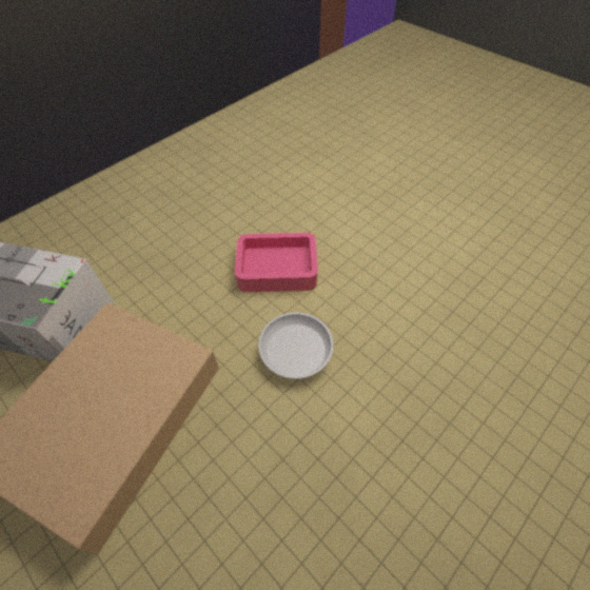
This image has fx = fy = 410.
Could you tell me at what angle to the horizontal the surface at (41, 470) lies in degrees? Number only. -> 0
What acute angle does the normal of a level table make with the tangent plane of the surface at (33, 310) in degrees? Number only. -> 90
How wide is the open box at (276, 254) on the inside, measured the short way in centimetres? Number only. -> 4.9
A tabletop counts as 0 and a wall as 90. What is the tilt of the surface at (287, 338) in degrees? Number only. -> 0
